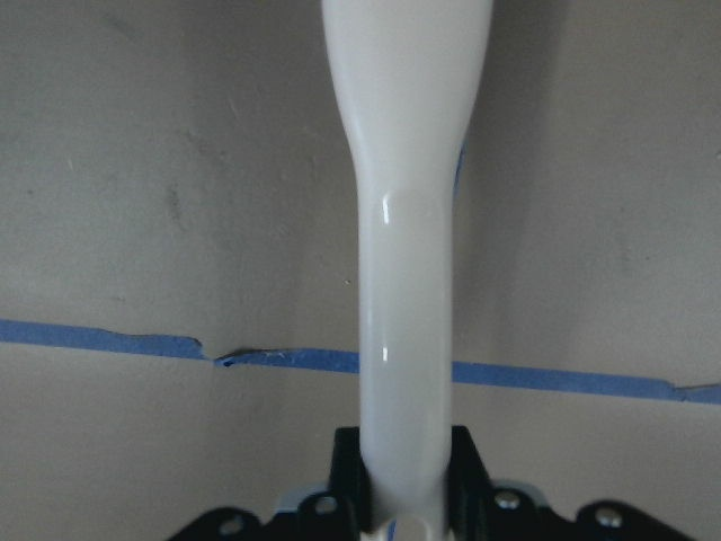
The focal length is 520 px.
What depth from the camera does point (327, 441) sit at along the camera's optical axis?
0.740ft

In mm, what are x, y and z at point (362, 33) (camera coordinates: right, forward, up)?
(-1, 113, 51)

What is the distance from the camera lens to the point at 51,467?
0.758 feet

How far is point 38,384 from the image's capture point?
21.4 cm

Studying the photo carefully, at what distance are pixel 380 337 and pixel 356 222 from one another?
0.070 meters

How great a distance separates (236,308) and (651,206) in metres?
0.156

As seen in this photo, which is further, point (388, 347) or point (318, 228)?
point (318, 228)

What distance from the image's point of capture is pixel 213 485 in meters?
0.235

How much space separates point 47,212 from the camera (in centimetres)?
18.5

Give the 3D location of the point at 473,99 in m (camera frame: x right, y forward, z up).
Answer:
(0.025, 0.121, 0.039)

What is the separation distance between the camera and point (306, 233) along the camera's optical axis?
0.188 m

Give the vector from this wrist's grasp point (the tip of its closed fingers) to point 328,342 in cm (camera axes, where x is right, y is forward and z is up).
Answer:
(-2.6, 4.6, 3.0)

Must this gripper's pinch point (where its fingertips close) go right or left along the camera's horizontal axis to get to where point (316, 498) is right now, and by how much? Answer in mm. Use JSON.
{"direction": "left", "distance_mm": 22}

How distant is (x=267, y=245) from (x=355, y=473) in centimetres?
9.2

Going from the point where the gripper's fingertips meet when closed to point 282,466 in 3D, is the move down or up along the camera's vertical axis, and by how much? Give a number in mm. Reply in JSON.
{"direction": "down", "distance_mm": 28}

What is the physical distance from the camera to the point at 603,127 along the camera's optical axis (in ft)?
0.566

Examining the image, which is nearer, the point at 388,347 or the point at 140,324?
the point at 388,347

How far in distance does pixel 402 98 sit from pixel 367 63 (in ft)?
0.035

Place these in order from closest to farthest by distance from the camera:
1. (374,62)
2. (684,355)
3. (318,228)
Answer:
(374,62) → (318,228) → (684,355)

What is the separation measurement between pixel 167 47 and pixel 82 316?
0.350ft

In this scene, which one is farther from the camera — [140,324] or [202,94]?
[140,324]

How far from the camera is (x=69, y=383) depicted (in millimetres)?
213

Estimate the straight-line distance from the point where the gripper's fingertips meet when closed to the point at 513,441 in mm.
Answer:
85

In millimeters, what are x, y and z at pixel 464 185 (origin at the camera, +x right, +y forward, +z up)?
(34, 180, 28)

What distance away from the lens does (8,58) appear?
0.165 meters

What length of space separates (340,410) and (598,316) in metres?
0.110

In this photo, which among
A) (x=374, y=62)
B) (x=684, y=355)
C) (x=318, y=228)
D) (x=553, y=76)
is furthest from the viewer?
(x=684, y=355)
